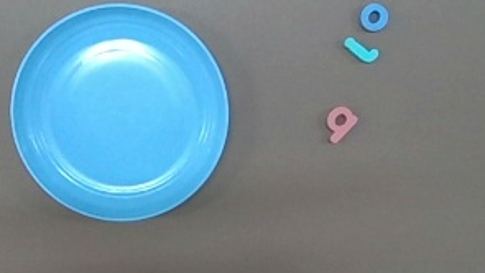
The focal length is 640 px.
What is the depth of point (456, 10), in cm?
58.4
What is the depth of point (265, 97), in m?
0.599
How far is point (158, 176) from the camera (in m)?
0.605
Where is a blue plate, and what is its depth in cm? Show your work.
Pixel: (122, 112)
Opposite edges: (10, 112), (229, 112)
Span in the image = 229 − 10 = 219 px
Physical span ≈ 19.9 cm
Depth = focal length × physical span ÷ span in the image = 640 × 19.9 ÷ 219 = 58.2 cm
